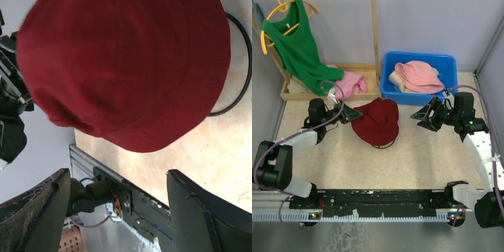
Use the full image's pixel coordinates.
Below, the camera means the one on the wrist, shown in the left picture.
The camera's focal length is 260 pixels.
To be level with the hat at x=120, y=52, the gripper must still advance 4 in.
